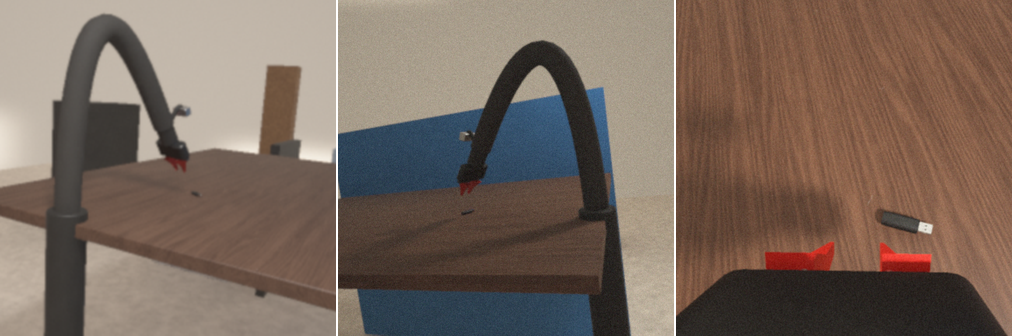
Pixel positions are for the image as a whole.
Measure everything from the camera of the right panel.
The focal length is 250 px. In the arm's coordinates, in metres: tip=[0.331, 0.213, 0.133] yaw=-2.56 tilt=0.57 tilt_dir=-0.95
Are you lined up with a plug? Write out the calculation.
Plug: at (905, 223)
Spot straight below the gripper: (864, 260)
Offset right in the picture ~ 0.036 m
Offset up in the picture ~ 0.031 m
Picture right, in the arm's axes = (cos(yaw), sin(yaw)) = (cos(-2.56), sin(-2.56)) = (-0.836, -0.549)
Picture up, in the arm's axes = (-sin(yaw), cos(yaw)) = (0.549, -0.836)
Move = offset right * picture right + offset up * picture up = 0.036 * (-0.836, -0.549) + 0.031 * (0.549, -0.836) = (-0.013, -0.046) m
New position = tip + move = (0.331, 0.213) + (-0.013, -0.046) = (0.318, 0.167) m
Length of the move = sqrt((-0.013)**2 + (-0.046)**2) = 0.048 m
Lined up (within 0.02 m)? 0.048 >= 0.02, so no
